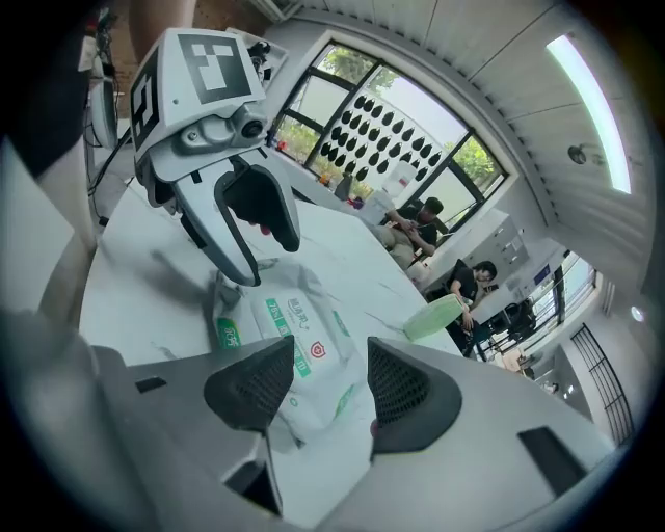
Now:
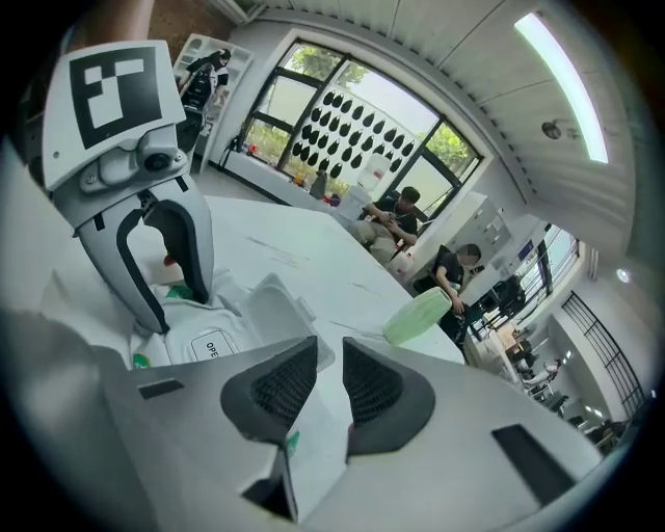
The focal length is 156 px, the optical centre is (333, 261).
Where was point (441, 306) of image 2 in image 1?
[455, 309]
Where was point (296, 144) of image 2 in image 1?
[325, 145]
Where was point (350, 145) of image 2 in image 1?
[378, 150]
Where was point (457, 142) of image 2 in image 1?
[484, 156]
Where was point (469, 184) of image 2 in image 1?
[492, 200]
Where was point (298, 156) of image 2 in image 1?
[326, 156]
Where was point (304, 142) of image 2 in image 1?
[333, 143]
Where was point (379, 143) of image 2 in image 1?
[407, 151]
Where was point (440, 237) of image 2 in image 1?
[458, 251]
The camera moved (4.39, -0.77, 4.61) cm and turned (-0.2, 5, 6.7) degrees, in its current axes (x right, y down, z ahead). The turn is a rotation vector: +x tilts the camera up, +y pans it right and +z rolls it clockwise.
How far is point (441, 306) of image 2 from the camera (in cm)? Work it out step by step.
In image 1: (455, 309)
Lens distortion: too large to triangulate
Estimated depth ~ 20.7 cm
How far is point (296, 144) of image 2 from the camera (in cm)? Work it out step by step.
In image 1: (325, 145)
Lens distortion: too large to triangulate
Estimated depth ~ 205.0 cm
